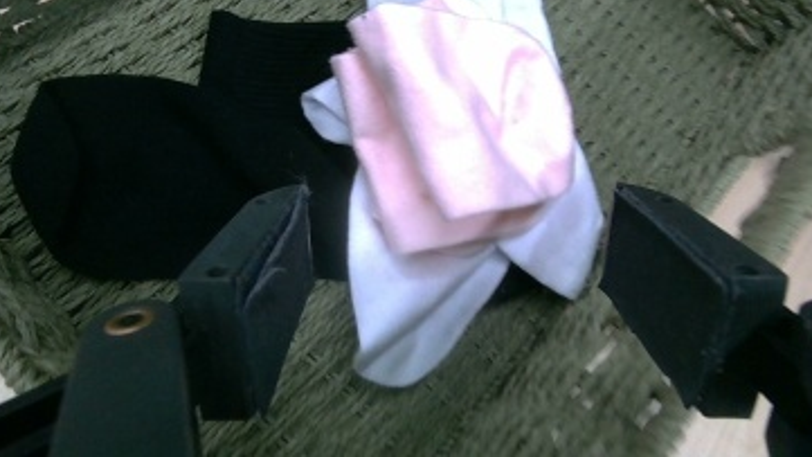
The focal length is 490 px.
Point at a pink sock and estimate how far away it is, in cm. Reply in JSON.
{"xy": [457, 113], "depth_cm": 17.8}
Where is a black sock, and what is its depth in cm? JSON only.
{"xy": [149, 176], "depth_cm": 19.0}
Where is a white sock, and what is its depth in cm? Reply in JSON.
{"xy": [430, 311], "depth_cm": 18.8}
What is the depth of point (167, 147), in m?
0.191
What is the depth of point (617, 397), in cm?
12.9
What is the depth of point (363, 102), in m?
0.178
